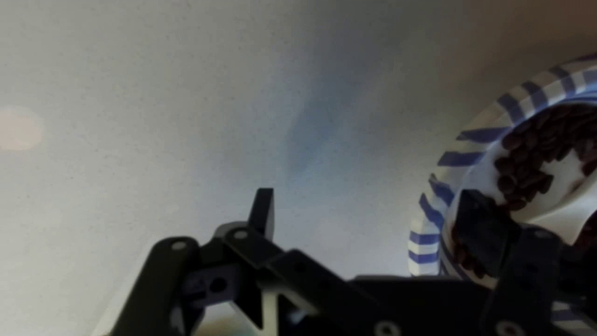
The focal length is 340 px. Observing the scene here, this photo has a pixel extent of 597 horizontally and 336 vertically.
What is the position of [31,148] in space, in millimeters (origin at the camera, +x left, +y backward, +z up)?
(131, -166, 10)

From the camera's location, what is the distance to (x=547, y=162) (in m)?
0.175

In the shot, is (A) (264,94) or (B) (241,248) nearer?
(B) (241,248)

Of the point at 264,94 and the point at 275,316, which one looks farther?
the point at 264,94

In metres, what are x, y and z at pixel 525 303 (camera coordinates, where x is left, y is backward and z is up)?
(-0.051, -0.077, -0.030)

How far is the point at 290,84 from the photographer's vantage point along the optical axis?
0.159 metres

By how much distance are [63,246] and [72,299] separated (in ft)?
0.126

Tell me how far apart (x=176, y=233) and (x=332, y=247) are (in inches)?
3.45

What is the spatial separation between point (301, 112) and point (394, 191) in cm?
6.6

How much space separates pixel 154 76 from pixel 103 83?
2.4 cm

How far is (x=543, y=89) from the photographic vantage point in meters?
0.133

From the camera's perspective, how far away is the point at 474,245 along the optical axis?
14.6 cm

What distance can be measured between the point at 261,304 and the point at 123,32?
127 millimetres

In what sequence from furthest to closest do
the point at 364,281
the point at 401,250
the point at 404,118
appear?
1. the point at 401,250
2. the point at 404,118
3. the point at 364,281

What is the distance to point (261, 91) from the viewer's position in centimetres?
16.0

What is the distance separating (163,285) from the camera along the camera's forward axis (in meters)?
0.090

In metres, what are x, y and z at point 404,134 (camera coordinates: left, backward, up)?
(-0.052, -0.171, 0.018)

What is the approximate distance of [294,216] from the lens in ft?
0.614

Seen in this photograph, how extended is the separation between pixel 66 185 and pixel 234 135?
0.090m

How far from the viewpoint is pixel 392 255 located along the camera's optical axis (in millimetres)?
200

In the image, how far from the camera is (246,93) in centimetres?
16.0

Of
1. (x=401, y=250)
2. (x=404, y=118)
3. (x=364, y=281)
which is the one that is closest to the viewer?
(x=364, y=281)
